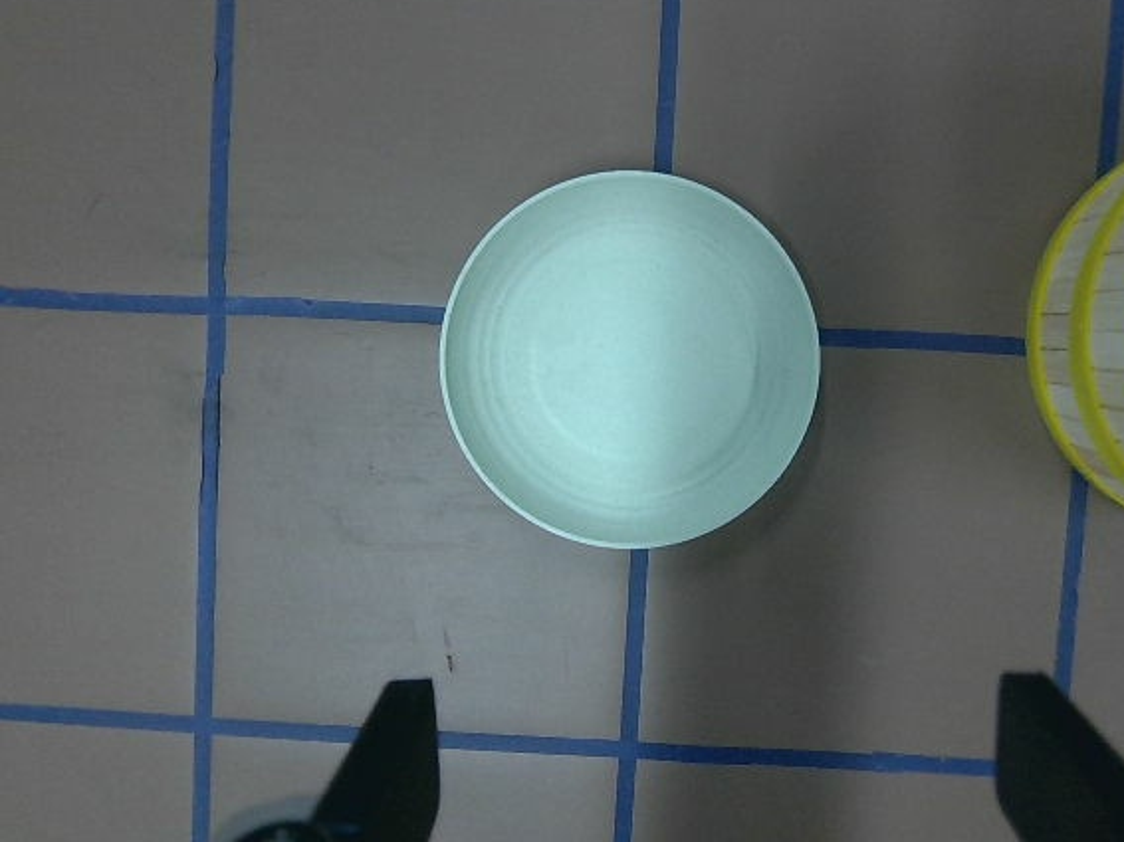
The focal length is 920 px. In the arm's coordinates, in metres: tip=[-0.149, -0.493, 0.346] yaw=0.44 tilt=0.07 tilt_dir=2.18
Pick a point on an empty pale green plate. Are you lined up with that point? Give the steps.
Empty pale green plate: at (627, 383)
Spot straight below the gripper: (670, 449)
Gap right in the picture ≈ -0.024 m
Gap up in the picture ≈ 0.037 m
Picture right, in the arm's axes = (cos(yaw), sin(yaw)) = (cos(0.44), sin(0.44)) = (0.905, 0.426)
Picture up, in the arm's axes = (-sin(yaw), cos(yaw)) = (-0.426, 0.905)
Move = gap right × picture right + gap up × picture up = -0.024 × (0.905, 0.426) + 0.037 × (-0.426, 0.905) = (-0.037, 0.023) m
Goal = tip + move = (-0.149, -0.493) + (-0.037, 0.023) = (-0.186, -0.470) m
Length of the move = √((-0.037)² + 0.023²) = 0.044 m
Lined up (within 0.02 m)? 0.044 ≥ 0.02, so no
